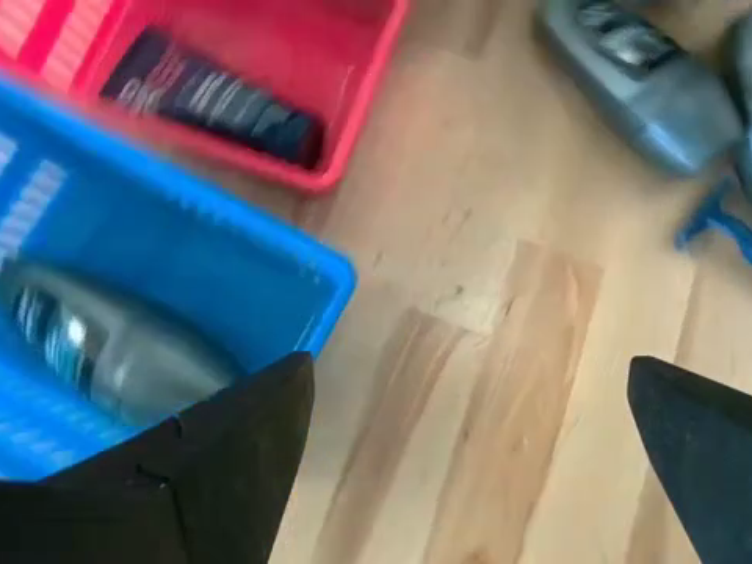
Operator: Need the left-right offset of the blue basket seen at column 44, row 193 wrt the fingertips.
Options: 18cm left | 18cm right
Robot: 18cm left
Operator: how far left or right do the fingers have to go to be in line with the dark tube seen at column 166, row 83
Options: 12cm right | 12cm left
Robot: 12cm left
Operator: I want to know how far the blue basket seen at column 44, row 193 is from the camera.
Options: 43cm | 22cm
Robot: 22cm
Operator: How far must you still advance to be level with the dark tube seen at column 166, row 83?
Options: 5cm | 14cm | 23cm | 8cm
Robot: 14cm
Operator: In the gripper's frame, what's the up/down move from the current aim to the blue basket seen at column 44, row 193?
Robot: 2cm up.
